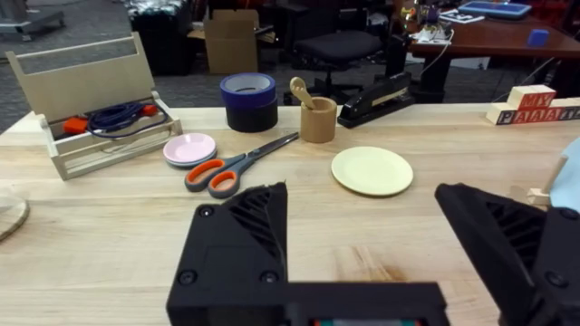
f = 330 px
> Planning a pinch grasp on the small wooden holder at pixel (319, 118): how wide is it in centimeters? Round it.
6
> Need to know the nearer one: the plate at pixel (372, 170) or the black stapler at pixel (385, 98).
plate
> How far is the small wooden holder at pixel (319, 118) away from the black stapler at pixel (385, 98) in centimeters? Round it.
17
